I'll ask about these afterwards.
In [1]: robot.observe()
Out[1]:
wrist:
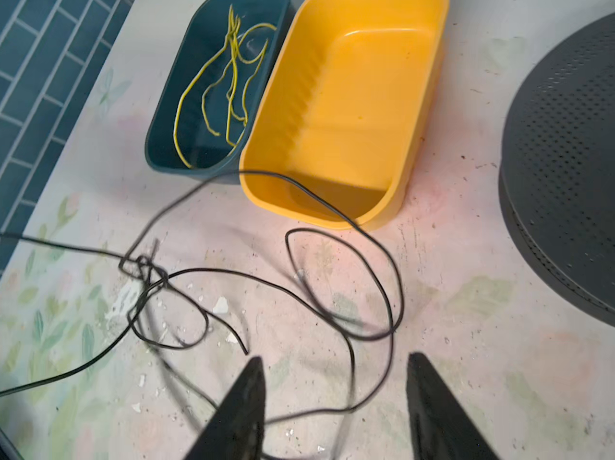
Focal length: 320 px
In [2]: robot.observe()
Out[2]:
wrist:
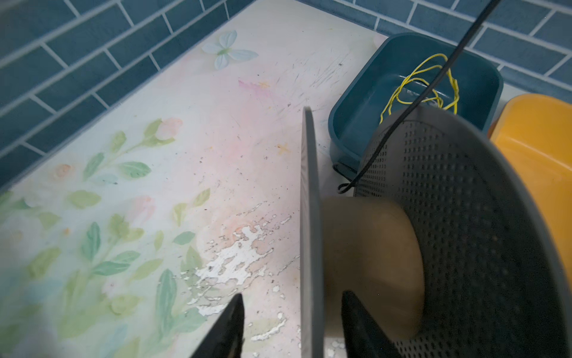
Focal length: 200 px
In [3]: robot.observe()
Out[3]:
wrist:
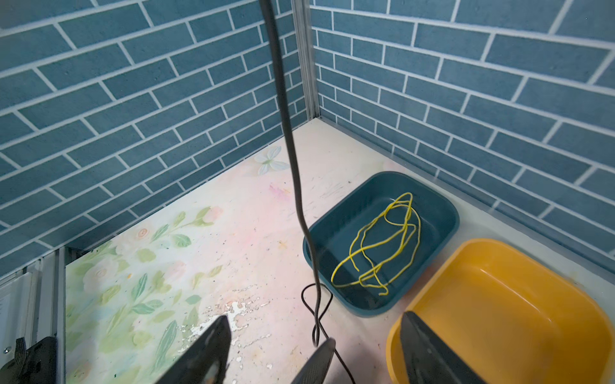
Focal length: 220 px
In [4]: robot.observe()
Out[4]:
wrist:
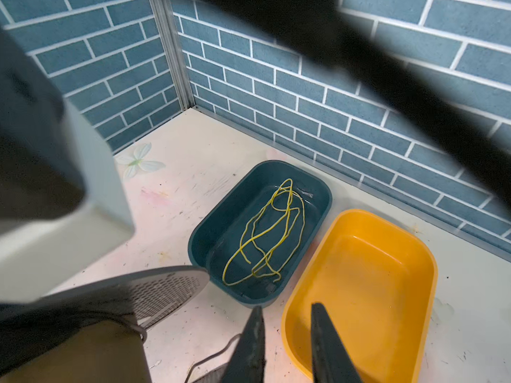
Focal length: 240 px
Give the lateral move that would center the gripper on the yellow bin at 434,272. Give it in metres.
Just about 0.220 meters to the right.
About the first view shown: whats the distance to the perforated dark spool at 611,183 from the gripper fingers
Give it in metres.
About 0.200 meters straight-line.
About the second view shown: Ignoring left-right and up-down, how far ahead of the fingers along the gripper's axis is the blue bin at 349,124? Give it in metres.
0.261 meters in the pointing direction.
